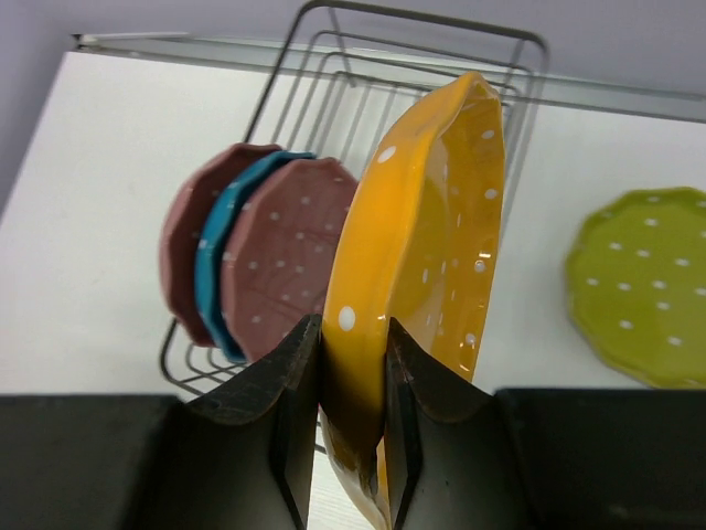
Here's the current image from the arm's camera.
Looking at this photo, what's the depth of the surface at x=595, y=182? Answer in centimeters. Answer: 45.7
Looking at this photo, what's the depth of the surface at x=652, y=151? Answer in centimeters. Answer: 45.3
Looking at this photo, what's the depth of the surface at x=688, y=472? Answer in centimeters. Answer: 3.0
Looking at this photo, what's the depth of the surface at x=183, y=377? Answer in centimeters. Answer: 50.4
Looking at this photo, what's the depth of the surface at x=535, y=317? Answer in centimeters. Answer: 43.9
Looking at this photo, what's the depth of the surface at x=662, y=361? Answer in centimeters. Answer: 40.0
